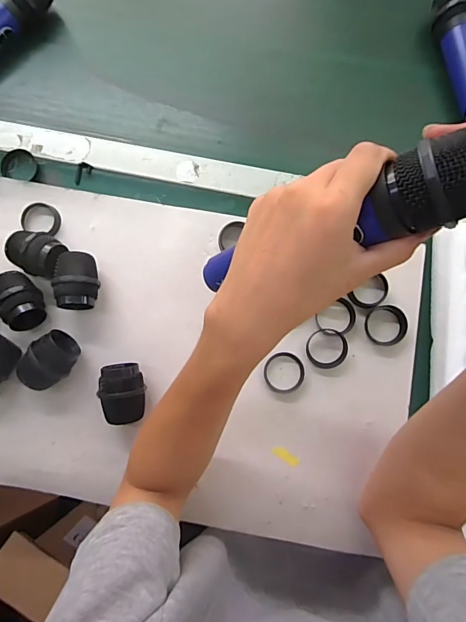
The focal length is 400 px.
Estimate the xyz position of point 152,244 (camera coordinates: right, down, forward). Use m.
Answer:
(-0.094, -0.078, 0.466)

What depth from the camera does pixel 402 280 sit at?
0.447 m

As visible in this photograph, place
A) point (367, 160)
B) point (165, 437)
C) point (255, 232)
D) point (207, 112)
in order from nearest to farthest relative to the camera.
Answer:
point (367, 160) → point (255, 232) → point (165, 437) → point (207, 112)

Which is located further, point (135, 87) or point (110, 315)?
point (135, 87)

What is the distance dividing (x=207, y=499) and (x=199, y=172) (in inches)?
14.69

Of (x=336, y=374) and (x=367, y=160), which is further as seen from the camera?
(x=336, y=374)

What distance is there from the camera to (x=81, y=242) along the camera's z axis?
459 mm

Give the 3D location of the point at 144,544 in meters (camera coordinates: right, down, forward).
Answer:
(-0.067, 0.177, 0.300)

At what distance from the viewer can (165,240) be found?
1.529 feet

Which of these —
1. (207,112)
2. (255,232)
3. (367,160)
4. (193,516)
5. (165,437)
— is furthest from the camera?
(207,112)

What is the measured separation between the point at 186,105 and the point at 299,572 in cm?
59.9

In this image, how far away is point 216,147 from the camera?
494mm

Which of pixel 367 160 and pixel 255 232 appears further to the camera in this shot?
pixel 255 232

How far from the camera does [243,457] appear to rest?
16.93 inches

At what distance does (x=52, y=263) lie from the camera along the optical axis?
42.5 centimetres

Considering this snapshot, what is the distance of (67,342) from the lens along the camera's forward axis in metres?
0.436

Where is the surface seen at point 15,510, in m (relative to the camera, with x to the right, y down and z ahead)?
(-0.519, 0.476, 0.946)

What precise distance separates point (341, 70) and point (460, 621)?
1.963 ft

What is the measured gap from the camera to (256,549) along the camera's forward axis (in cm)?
48.6

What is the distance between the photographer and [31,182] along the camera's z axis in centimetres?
47.3

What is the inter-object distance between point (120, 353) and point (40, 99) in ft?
1.137

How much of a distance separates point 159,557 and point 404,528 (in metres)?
0.208

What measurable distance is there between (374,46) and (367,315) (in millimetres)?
388
